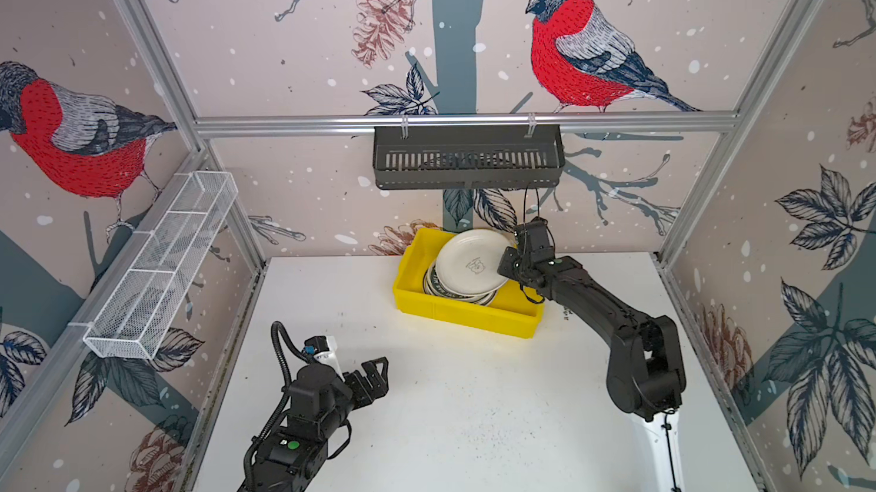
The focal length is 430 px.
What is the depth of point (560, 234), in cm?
123.9
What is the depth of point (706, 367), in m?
1.055
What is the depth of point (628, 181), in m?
1.118
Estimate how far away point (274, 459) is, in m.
0.579
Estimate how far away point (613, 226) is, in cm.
122.8
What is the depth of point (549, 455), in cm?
87.6
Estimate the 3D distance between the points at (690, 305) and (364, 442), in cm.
94.4
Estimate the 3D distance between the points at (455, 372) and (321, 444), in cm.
43.5
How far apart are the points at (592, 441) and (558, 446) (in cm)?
7.4
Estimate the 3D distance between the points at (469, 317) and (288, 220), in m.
0.589
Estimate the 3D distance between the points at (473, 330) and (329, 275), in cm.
46.8
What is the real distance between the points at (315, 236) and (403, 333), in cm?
40.9
